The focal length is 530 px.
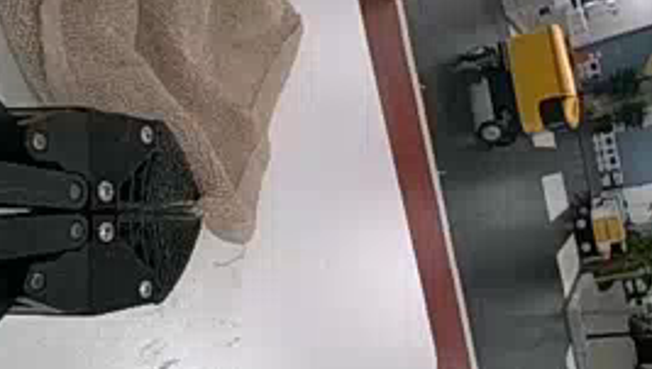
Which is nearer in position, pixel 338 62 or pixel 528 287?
pixel 338 62

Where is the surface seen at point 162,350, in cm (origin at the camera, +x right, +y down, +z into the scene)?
(-7.8, 8.0, 25.8)

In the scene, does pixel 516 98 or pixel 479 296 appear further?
pixel 516 98

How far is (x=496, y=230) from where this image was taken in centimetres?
398.6

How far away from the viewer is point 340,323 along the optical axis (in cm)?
38.8

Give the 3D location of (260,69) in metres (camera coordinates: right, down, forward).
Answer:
(-0.042, -0.075, 0.359)

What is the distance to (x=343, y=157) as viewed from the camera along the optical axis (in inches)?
17.56

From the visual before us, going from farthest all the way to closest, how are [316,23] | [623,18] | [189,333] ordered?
[623,18]
[316,23]
[189,333]

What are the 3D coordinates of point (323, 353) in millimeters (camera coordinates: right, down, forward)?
(-1, 116, 362)

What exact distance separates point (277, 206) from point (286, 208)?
0.40 inches

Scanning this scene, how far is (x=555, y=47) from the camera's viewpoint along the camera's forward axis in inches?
143.91

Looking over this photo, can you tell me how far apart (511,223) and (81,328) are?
4564 millimetres

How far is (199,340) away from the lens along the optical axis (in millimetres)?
278

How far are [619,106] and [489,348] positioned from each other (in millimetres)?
11954

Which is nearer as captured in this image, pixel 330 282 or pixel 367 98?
pixel 330 282

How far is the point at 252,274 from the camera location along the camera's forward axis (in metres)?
0.323

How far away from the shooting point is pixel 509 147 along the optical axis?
16.364 ft

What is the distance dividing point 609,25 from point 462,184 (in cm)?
1149.0

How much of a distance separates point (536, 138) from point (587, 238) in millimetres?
2583

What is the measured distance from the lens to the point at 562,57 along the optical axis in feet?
11.944

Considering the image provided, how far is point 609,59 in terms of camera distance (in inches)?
499.36

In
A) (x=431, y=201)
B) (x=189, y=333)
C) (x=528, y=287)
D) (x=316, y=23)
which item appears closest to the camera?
(x=189, y=333)

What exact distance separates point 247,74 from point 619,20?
1455.4 cm
